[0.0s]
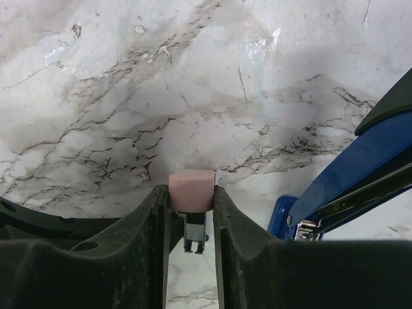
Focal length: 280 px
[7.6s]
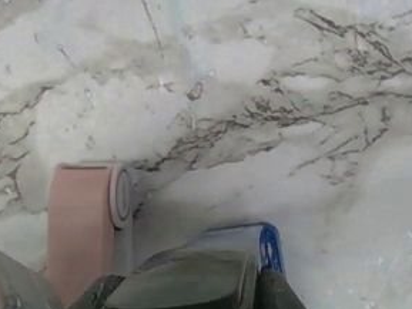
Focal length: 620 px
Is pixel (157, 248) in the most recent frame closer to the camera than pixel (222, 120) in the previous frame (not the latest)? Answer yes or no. no
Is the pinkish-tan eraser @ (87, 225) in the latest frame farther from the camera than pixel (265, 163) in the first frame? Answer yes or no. yes
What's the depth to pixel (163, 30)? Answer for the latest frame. around 10 inches
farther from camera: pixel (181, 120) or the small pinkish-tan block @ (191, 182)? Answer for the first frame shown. pixel (181, 120)
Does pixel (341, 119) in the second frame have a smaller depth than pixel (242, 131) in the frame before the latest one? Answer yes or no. no
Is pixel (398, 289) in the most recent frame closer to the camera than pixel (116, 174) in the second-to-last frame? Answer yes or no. no
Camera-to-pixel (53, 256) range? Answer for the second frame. around 9 inches
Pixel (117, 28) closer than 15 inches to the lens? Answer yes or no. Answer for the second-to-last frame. yes
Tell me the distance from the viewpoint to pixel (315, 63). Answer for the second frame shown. around 10 inches
